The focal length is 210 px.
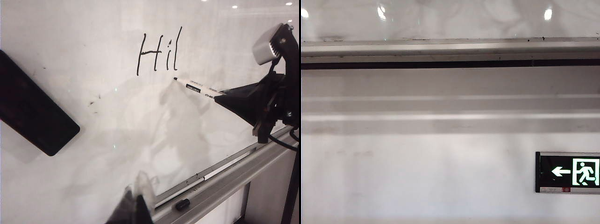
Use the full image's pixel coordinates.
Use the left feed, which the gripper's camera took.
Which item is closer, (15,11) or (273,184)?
(15,11)

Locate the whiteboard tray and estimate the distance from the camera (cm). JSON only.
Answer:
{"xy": [233, 175], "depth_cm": 59.4}

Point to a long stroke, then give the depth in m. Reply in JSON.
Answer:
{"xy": [176, 50], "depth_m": 0.370}

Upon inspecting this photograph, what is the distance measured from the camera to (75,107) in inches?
11.06

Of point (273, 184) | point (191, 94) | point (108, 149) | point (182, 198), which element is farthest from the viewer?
point (273, 184)

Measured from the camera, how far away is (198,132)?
0.48 m

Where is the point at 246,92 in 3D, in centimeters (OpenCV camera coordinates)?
(13.7, -3.0, 31.5)

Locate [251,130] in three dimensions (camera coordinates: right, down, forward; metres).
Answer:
(0.304, 0.056, 0.663)

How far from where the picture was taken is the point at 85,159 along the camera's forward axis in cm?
31.1

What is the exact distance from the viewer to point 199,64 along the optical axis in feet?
1.38

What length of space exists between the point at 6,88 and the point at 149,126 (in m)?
0.22

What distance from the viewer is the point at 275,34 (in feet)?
0.79

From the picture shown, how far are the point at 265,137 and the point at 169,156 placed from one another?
0.740 feet

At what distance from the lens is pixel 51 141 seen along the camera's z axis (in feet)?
0.82

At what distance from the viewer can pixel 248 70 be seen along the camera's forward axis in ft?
1.80

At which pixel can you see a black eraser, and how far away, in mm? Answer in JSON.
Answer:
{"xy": [35, 105], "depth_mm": 230}

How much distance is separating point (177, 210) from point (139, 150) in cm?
18.7

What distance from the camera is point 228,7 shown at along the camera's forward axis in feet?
1.42

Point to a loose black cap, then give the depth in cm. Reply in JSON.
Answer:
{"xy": [182, 203], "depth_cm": 47.5}

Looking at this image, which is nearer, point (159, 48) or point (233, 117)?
point (159, 48)

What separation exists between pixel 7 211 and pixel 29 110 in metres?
0.14
